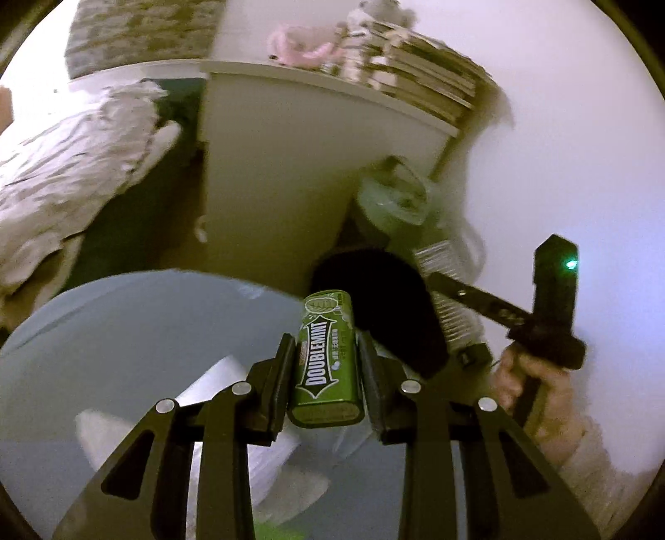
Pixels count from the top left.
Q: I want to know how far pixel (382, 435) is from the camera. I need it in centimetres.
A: About 7 centimeters.
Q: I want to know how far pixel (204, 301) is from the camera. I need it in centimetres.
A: About 23 centimeters.
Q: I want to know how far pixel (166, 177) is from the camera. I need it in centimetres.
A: About 80 centimeters.
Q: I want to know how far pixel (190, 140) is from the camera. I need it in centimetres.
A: About 103 centimeters.
